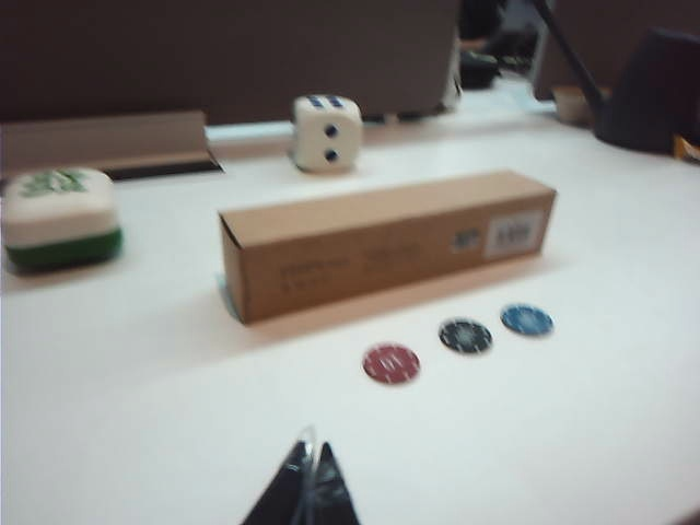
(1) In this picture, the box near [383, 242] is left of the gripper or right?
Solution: right
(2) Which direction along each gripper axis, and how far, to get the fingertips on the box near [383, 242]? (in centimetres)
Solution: right: 2.5 cm, down: 9.3 cm and forward: 28.2 cm
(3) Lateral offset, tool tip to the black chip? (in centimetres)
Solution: right: 8.7 cm
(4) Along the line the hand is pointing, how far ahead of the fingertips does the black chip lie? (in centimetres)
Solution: about 23.0 cm
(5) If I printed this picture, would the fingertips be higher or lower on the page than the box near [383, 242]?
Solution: lower
